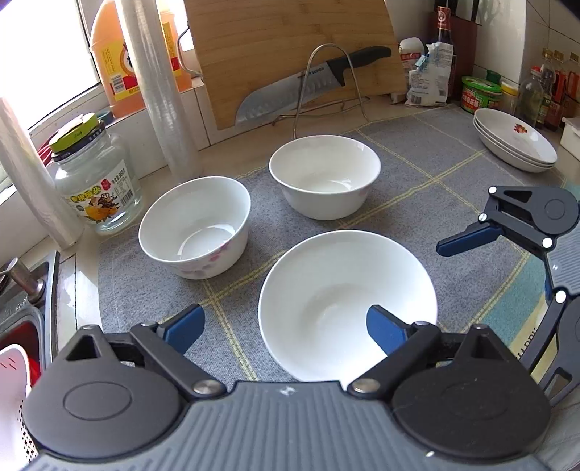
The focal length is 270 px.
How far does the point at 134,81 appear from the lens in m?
0.300

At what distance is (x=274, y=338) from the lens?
0.160 meters

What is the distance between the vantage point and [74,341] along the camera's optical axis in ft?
0.235

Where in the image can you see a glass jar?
(94,181)

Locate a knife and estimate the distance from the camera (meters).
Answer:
(308, 91), 0.358 meters

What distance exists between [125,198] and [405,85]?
507 mm

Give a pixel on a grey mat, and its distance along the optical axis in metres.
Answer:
(417,174), 0.325 metres

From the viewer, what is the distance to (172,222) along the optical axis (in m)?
0.265

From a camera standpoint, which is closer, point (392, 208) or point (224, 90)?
point (392, 208)

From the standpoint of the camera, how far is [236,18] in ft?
0.922

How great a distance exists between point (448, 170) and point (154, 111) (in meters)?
0.405

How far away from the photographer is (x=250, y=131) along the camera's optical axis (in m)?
0.452

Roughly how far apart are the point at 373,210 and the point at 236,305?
0.177 m

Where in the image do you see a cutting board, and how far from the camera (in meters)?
(290, 47), 0.325 meters

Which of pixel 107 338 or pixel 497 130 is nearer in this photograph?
pixel 107 338

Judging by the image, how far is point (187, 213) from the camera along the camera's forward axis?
27.4 centimetres

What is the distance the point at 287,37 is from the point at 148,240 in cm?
34.1

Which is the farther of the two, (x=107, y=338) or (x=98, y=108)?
(x=98, y=108)

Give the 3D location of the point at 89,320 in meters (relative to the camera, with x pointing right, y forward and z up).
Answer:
(-0.214, 0.227, -0.084)

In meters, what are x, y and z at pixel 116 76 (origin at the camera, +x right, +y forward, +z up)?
(-0.250, 0.282, 0.245)

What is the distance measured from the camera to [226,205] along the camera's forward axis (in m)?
0.273
